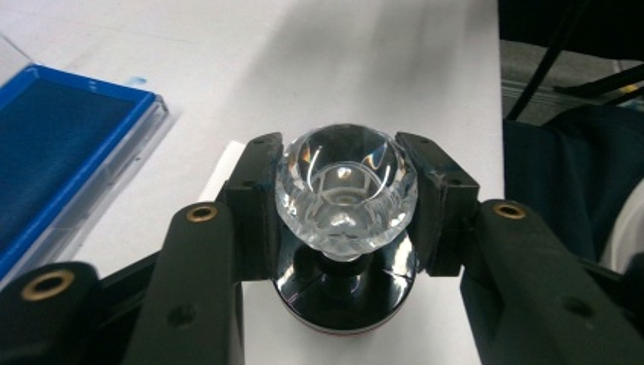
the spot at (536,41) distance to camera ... 1202 millimeters
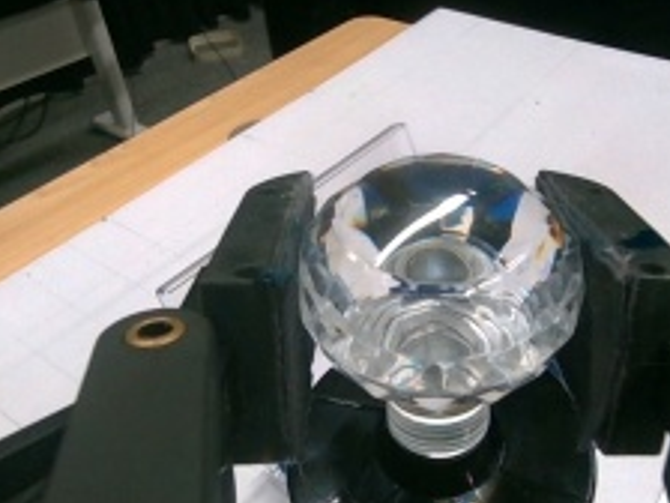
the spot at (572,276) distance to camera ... 88 millimeters
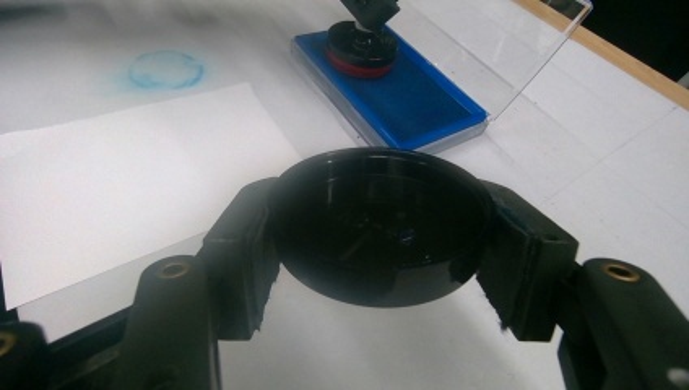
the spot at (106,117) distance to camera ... 214 millimeters
